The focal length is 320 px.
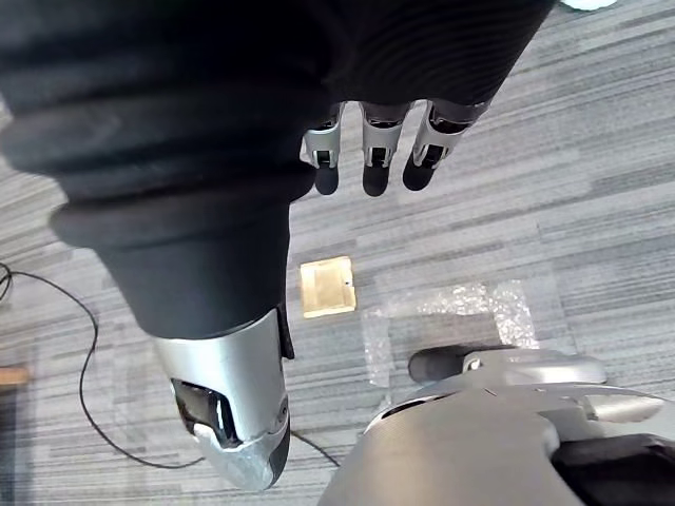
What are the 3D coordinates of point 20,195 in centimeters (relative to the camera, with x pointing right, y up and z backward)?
(-103.2, 23.3, -105.8)

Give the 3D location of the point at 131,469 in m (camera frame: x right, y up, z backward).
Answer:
(-0.418, -0.435, -0.673)

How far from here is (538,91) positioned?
60.7 centimetres

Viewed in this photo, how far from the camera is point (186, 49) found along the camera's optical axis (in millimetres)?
40

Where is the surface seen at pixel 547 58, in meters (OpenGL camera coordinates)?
(0.426, 0.401, -0.614)

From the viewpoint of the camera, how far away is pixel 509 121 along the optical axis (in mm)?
610

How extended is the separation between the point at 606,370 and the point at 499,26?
630 mm

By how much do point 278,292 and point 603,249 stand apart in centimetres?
65.6

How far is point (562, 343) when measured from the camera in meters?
0.518

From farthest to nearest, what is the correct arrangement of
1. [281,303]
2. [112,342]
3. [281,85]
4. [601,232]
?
1. [112,342]
2. [601,232]
3. [281,303]
4. [281,85]

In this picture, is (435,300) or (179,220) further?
(435,300)

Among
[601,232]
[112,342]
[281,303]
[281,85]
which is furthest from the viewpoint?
[112,342]

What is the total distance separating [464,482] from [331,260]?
22.72 inches

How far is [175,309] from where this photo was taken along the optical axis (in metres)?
0.063

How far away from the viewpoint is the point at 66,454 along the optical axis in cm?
72.6

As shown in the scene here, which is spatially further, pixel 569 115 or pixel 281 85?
pixel 569 115

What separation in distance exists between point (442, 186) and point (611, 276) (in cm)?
31.4

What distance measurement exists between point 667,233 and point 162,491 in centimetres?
103.1

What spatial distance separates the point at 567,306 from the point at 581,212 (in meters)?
0.165

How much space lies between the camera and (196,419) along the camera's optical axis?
78mm

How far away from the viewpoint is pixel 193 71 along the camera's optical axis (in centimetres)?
4.2

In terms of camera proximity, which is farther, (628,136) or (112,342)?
(112,342)

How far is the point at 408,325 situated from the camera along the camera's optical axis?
57.3 cm
